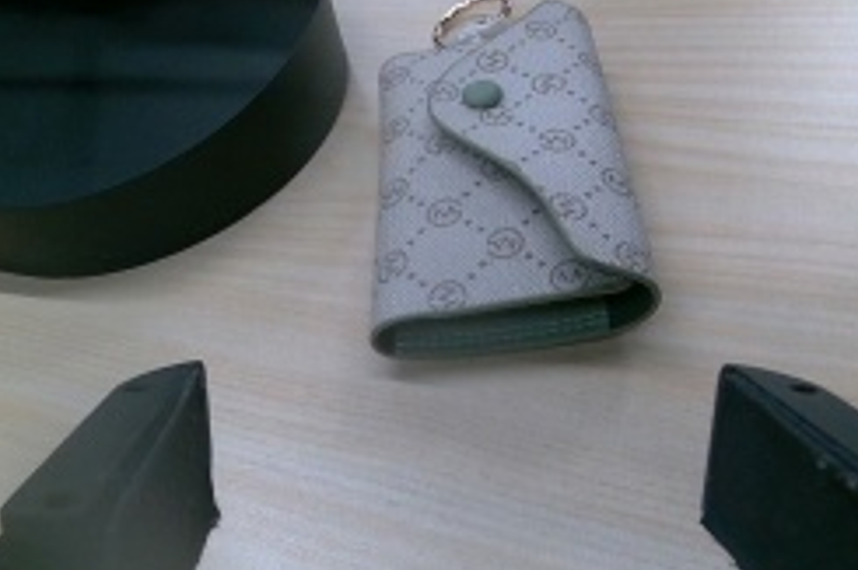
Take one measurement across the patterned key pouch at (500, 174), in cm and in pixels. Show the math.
True span ≈ 6.2 cm
Endpoints: (379, 174), (628, 174)
Span in pixels = 628 − 379 = 249 px
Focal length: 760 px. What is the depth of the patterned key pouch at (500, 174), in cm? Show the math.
Depth = focal length × true span ÷ span in pixels = 760 × 6.2 ÷ 249 = 18.9 cm
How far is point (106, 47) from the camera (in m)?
0.304
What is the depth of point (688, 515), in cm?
15.1
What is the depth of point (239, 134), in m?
0.214
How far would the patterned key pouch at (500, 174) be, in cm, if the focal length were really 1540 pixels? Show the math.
Depth = focal length × true span ÷ span in pixels = 1540 × 6.2 ÷ 249 = 38.3 cm
